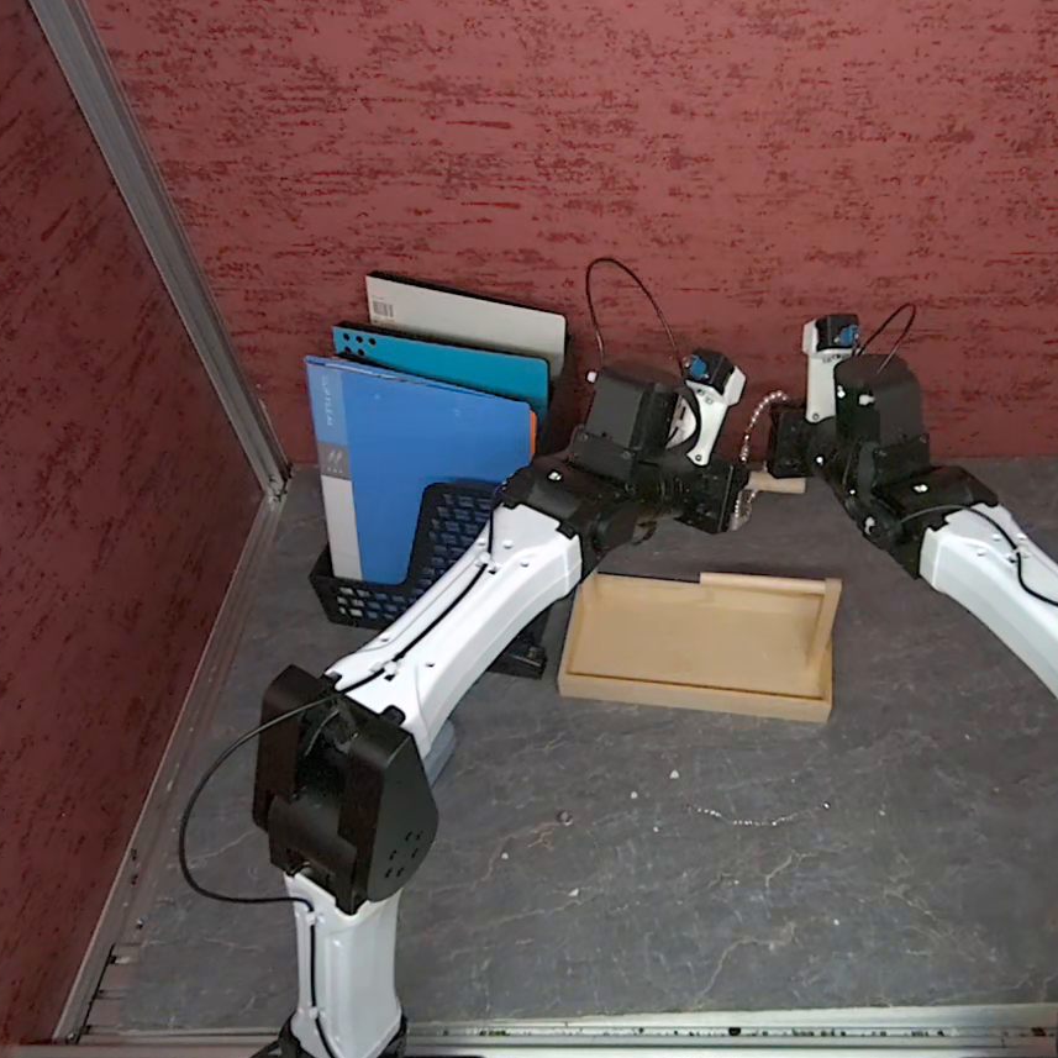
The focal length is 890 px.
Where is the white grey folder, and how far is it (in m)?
(395, 304), 1.011 m
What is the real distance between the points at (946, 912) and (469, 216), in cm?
86.9
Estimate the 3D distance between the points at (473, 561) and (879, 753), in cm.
57.2
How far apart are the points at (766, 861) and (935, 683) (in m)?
0.293
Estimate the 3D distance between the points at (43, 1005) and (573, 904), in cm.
48.6
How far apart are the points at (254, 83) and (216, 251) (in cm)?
21.6
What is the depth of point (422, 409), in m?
0.895
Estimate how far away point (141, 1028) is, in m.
0.794
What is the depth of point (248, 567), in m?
1.195
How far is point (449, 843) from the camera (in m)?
0.897
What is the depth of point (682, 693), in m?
1.003
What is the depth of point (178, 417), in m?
1.041
